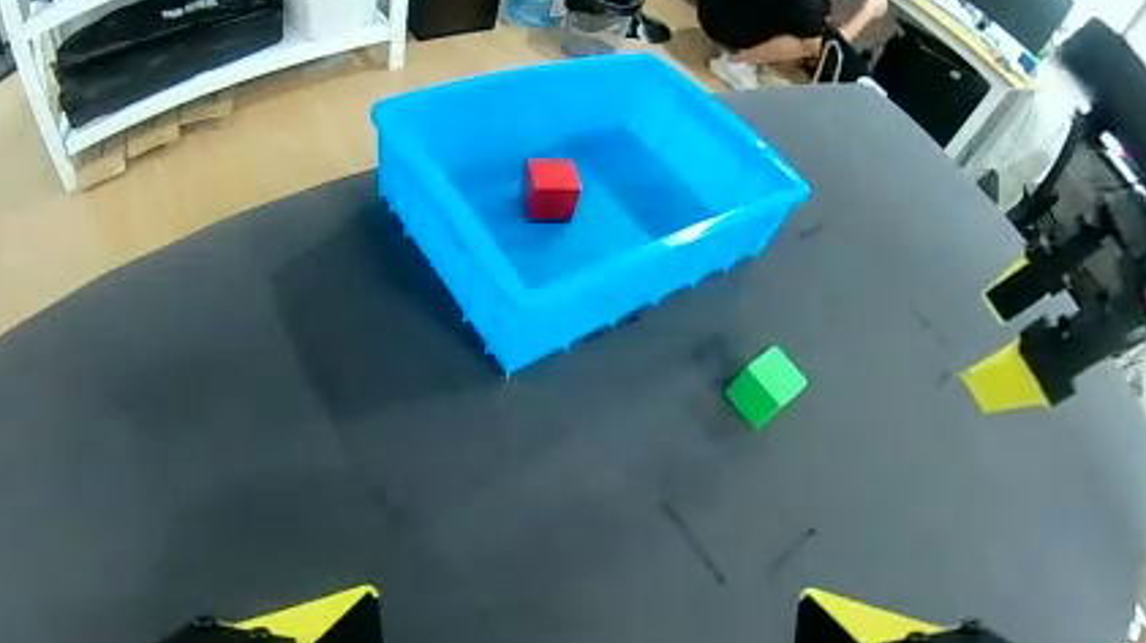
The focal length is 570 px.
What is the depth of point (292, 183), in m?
1.244
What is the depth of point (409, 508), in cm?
25.1
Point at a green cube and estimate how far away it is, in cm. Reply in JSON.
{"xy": [766, 385], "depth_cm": 30.2}
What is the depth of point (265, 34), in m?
1.214
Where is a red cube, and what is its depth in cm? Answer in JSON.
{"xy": [553, 186], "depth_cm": 33.0}
